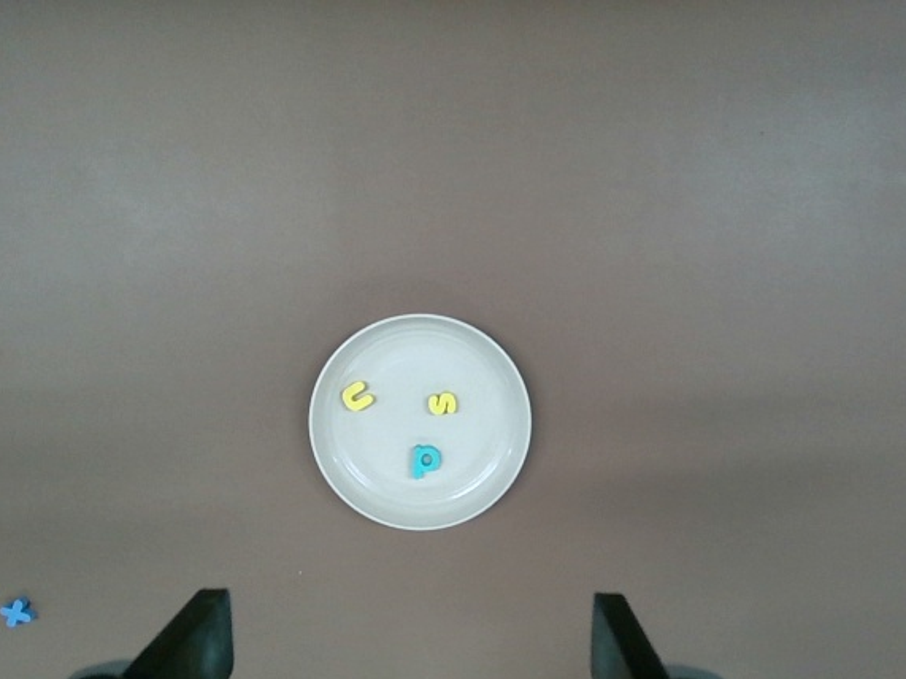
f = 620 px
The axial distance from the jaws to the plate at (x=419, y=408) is 40.1 cm.
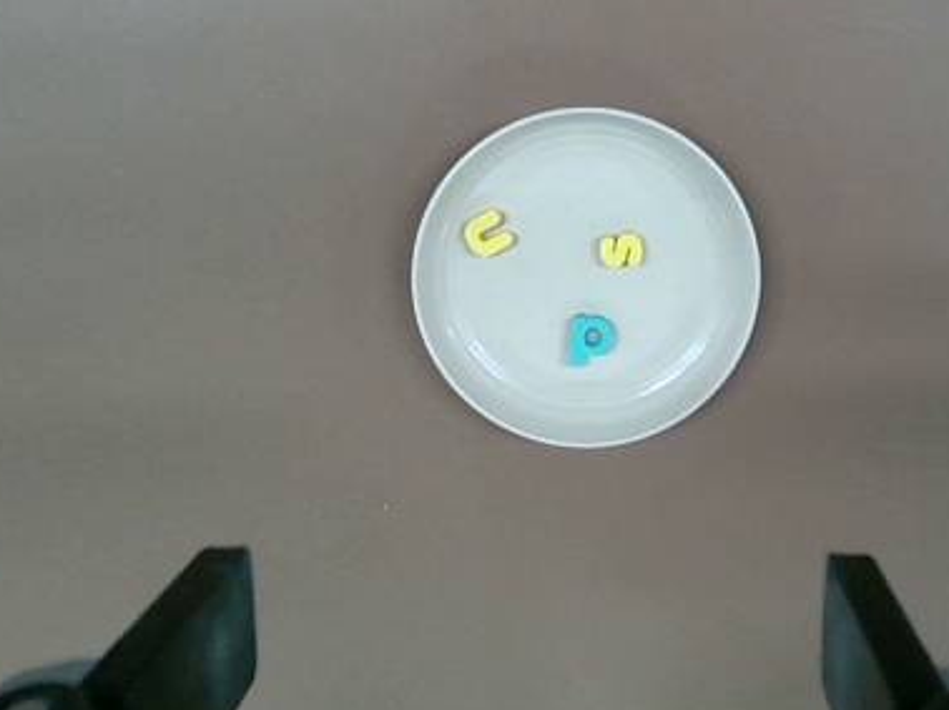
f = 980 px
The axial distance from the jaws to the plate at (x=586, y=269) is 40.6 cm.
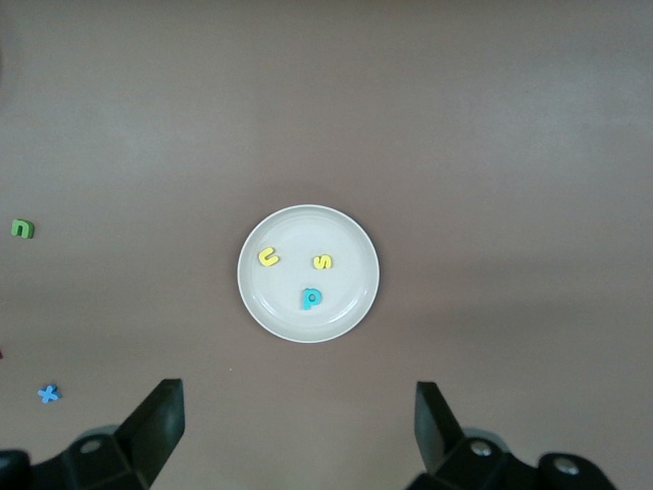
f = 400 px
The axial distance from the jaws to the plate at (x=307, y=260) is 40.5 cm.
